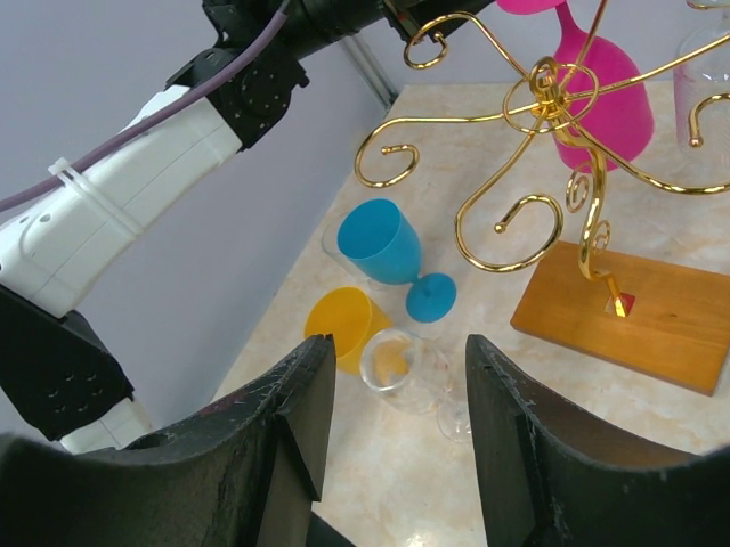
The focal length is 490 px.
Q: Depth reading at the spot at (355,199)?
[1] 1.275 meters
[2] 1.902 meters
[3] 0.855 meters
A: [3] 0.855 meters
Q: Depth reading at the spot at (242,400)?
[1] 0.179 meters
[2] 0.095 meters
[3] 0.050 meters
A: [2] 0.095 meters
Q: Depth reading at the spot at (380,474)?
[1] 0.578 meters
[2] 1.006 meters
A: [1] 0.578 meters
Q: Depth reading at the spot at (485,318)?
[1] 1.257 meters
[2] 2.613 meters
[3] 5.430 meters
[4] 0.605 meters
A: [4] 0.605 meters
